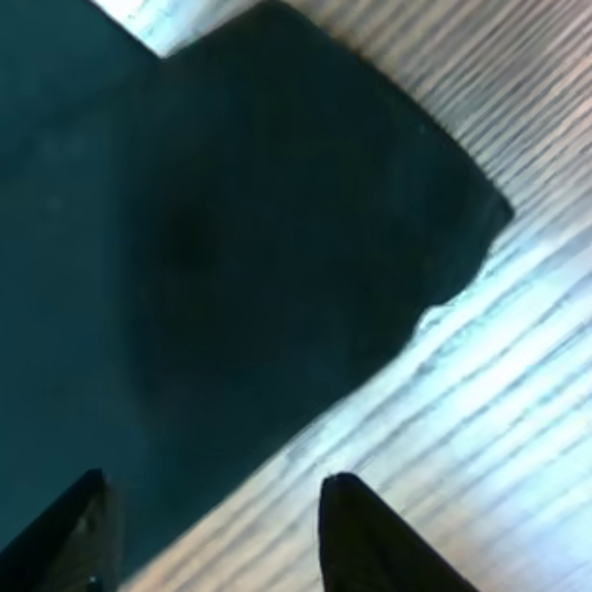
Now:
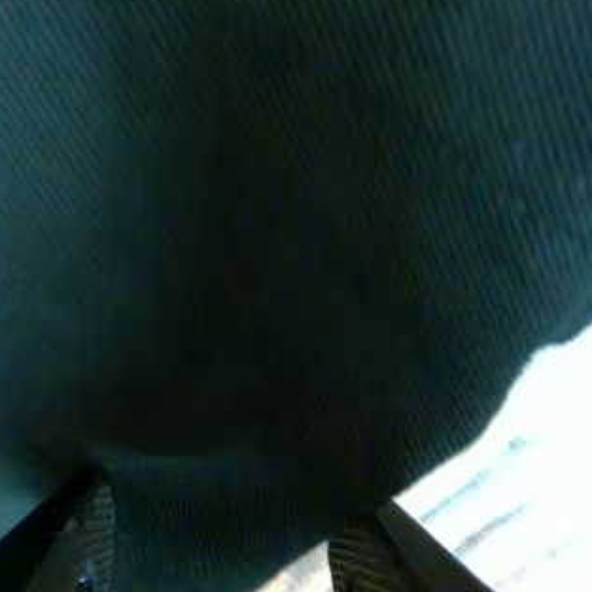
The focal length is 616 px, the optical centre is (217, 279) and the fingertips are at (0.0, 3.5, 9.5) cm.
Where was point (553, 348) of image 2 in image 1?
[435, 307]
